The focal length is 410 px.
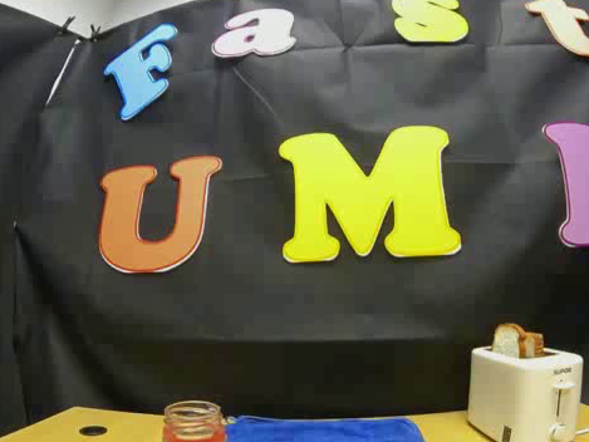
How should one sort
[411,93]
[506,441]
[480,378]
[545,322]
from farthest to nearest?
[411,93]
[545,322]
[480,378]
[506,441]

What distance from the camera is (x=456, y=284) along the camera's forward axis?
0.656 metres

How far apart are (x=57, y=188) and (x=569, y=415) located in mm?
1112

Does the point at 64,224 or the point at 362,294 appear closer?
the point at 362,294

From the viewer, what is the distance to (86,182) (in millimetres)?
850

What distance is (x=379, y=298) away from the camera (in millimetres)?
663

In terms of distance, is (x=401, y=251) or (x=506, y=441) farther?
(x=401, y=251)

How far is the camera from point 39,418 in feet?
2.172

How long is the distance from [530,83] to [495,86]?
0.093 m

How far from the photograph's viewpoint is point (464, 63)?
0.807 m

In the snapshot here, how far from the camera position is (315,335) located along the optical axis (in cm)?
65.4

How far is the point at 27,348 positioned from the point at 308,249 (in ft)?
2.196

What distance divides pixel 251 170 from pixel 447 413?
637 mm

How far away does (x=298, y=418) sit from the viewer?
62.9 cm

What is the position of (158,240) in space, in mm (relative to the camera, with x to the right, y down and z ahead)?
(-269, 36, 768)

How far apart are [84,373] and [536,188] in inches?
40.32

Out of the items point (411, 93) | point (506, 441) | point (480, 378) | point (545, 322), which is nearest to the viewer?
point (506, 441)

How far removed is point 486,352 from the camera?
528mm

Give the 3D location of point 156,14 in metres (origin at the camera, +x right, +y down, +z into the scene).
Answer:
(-0.417, -0.747, 1.035)

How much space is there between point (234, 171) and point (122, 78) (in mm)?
504

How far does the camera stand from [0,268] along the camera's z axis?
2.435 feet

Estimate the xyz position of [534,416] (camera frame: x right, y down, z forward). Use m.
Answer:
(0.309, 0.265, 0.385)

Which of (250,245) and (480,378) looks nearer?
(480,378)
